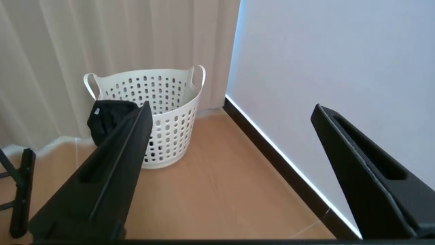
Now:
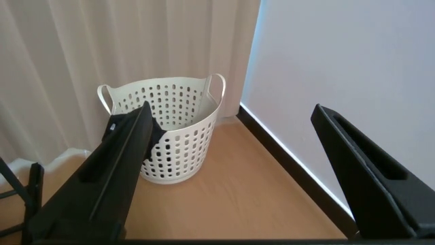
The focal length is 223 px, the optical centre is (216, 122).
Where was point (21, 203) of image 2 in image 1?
[13, 183]
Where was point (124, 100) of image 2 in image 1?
[111, 89]
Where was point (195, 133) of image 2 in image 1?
[175, 119]
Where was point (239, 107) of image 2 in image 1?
[225, 100]
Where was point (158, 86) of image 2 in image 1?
[145, 77]
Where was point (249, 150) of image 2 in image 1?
[233, 139]
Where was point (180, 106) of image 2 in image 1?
[166, 97]
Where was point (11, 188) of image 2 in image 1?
[5, 170]
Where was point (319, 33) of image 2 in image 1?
[290, 25]
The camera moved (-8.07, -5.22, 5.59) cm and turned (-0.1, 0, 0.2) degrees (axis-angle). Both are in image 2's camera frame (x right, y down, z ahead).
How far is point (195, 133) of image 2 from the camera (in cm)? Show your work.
Match in image 1: (175, 119)
Lens distortion: small
Without the rotation = (175, 119) rotated by (0.1, 0, -0.2) degrees = (175, 119)
Parallax in x = 175 - 195 = -20 px
Pixels from centre = 175 - 216 = -41 px
Depth = (focal length * move right - pixels from centre * move ahead) / parallax = (223 * (-8.07) - (-41) * 5.59) / (-20) = (-1799.61 - (-229.19)) / (-20) = -1570.42 / (-20) = 78.5 cm
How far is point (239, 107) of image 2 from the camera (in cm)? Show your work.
Match in image 1: (225, 100)
Lens distortion: small
Without the rotation = (225, 100) rotated by (0.1, 0, -0.2) degrees = (225, 100)
Parallax in x = 225 - 239 = -14 px
Pixels from centre = 225 - 216 = 9 px
Depth = (focal length * move right - pixels from centre * move ahead) / parallax = (223 * (-8.07) - 9 * 5.59) / (-14) = (-1799.61 - 50.31) / (-14) = -1849.92 / (-14) = 132.1 cm
